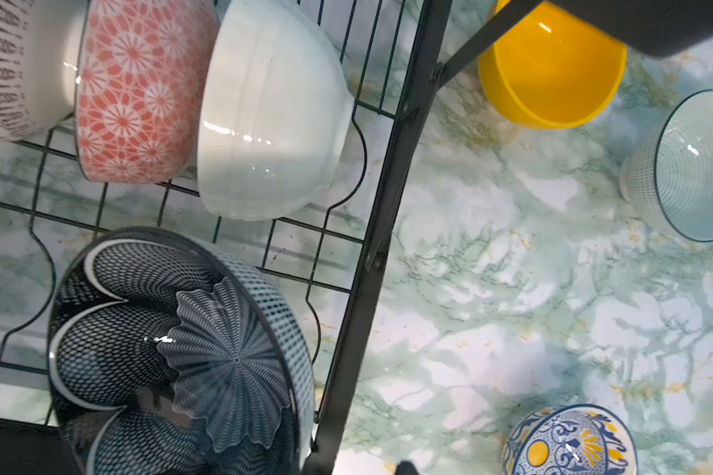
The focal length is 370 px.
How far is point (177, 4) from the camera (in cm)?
15.8
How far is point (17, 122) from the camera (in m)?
0.18
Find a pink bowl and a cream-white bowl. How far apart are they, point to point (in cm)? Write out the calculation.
Pink bowl: pixel (150, 35), depth ≈ 15.2 cm
Cream-white bowl: pixel (278, 101), depth ≈ 16.7 cm
Difference across the image ≈ 5.5 cm
Depth difference = 16.7 − 15.2 = 1.5 cm
Distance = √(difference across the image² + depth difference²) = √(5.5² + 1.5²) = 5.7 cm
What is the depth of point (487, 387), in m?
0.34
